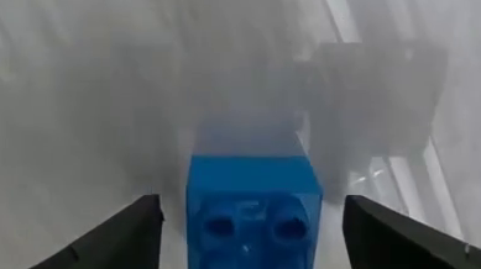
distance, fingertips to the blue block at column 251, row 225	1.2 cm.
